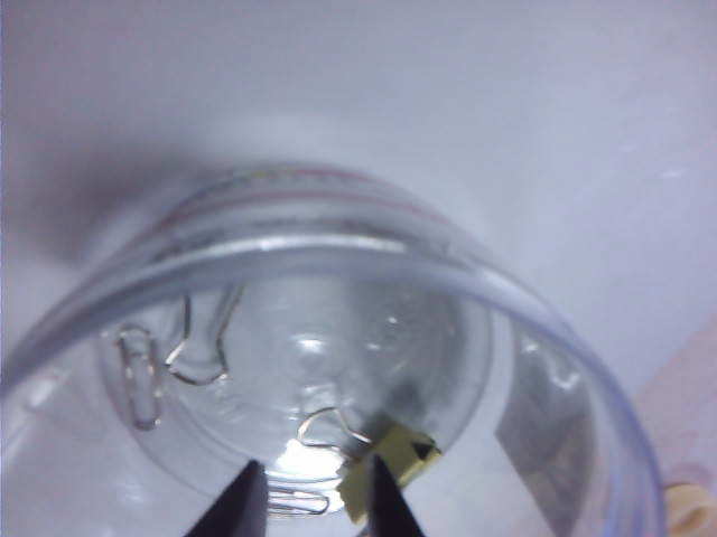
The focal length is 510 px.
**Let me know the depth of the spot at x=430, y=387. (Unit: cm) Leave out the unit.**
13.9

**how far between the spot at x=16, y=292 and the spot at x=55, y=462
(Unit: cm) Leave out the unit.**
4.6

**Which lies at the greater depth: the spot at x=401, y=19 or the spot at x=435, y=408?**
spot at x=435, y=408

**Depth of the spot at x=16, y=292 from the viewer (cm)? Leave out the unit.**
11.1

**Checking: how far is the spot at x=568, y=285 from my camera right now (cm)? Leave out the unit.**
13.0

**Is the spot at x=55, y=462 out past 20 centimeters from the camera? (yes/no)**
No.

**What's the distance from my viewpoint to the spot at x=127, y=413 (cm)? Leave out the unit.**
12.9

